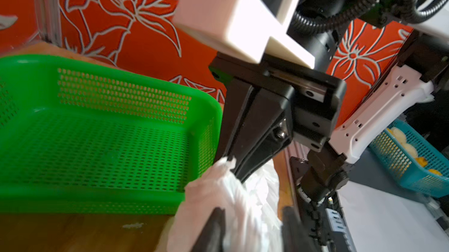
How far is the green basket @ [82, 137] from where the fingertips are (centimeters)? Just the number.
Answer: 42.6
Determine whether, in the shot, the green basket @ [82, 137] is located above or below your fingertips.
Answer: above
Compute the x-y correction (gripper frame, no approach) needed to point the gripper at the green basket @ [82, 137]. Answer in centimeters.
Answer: 31.9 to the left and 13.7 down
